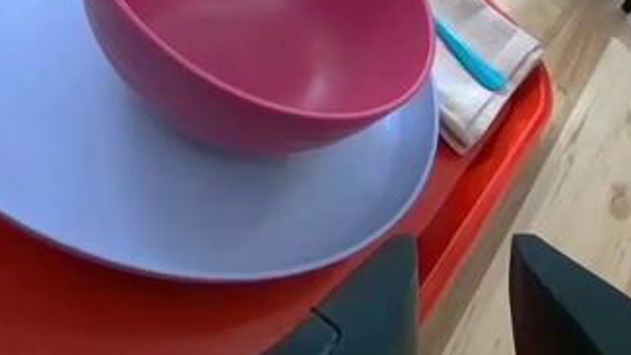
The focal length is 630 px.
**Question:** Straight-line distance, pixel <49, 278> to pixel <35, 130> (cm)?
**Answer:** 6.2

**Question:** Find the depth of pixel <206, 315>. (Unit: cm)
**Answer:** 26.3

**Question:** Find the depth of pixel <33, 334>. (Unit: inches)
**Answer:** 9.3

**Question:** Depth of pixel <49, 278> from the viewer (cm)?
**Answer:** 24.7

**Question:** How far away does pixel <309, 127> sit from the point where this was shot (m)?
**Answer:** 0.227

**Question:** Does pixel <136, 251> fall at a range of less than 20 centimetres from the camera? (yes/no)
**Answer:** No.

